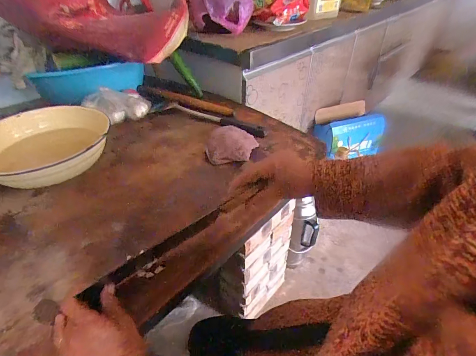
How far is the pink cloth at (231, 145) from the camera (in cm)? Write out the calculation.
Endpoints: (206, 145), (258, 145)
Actual span ≈ 12.0 cm
Span in the image = 258 − 206 = 52 px
Focal length ≈ 290 px
Distance = focal length × actual span / span in the image = 290 × 12.0 / 52 = 66.9 cm
